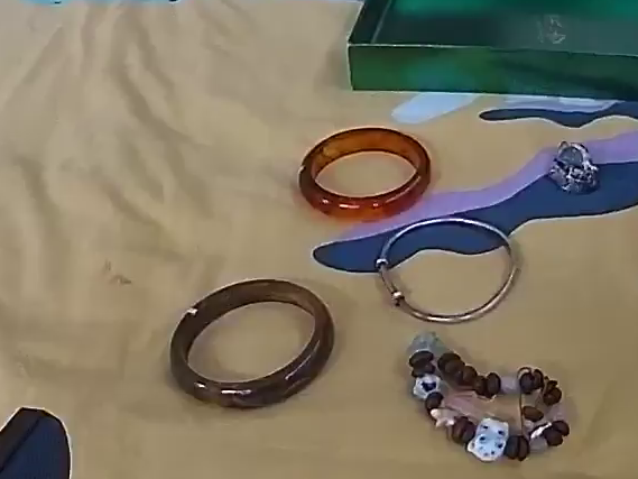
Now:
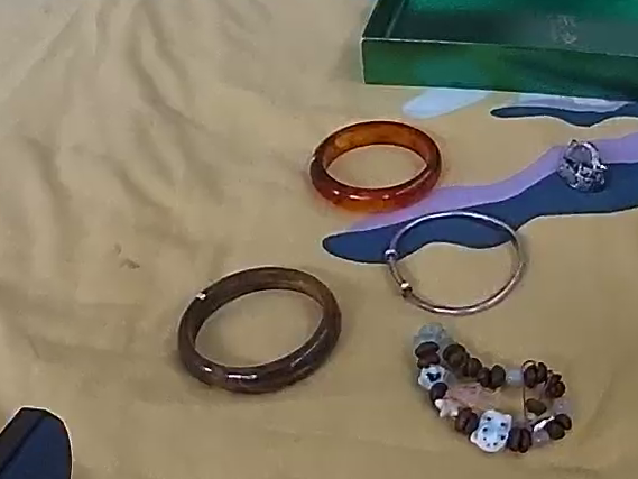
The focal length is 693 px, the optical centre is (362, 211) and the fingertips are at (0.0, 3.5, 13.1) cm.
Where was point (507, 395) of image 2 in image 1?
[503, 402]
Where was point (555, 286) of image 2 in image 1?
[549, 291]
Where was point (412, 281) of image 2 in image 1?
[404, 289]
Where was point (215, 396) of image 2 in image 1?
[209, 413]
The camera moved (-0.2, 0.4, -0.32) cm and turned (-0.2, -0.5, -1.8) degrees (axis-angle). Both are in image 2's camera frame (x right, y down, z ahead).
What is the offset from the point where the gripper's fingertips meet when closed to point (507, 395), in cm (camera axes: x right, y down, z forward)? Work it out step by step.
Match in image 1: (503, 402)
Lens distortion: too large to triangulate
Estimated depth ≈ 27.0 cm
Right of the camera ≈ 5.9 cm
Down from the camera ≈ 7.5 cm
Offset = (right, down, depth) - fingertips = (5.9, 7.5, 27.0) - (0.0, 3.5, 13.1) = (5.9, 4.0, 13.9) cm
Is that point where the fingertips would close? no
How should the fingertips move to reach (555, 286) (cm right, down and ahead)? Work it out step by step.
Match in image 1: (549, 291)
Lens distortion: small
Corrected for the turn = (549, 291) rotated by (0.2, 0.5, 1.8) degrees = (553, 295)
Disparity in y = 295 - 286 = 9 px, too small to triangulate
Estimated depth ≈ 31.9 cm
Right of the camera ≈ 9.2 cm
Down from the camera ≈ 3.6 cm
Offset = (right, down, depth) - fingertips = (9.2, 3.6, 31.9) - (0.0, 3.5, 13.1) = (9.2, 0.1, 18.8) cm
Is that point where the fingertips would close? no
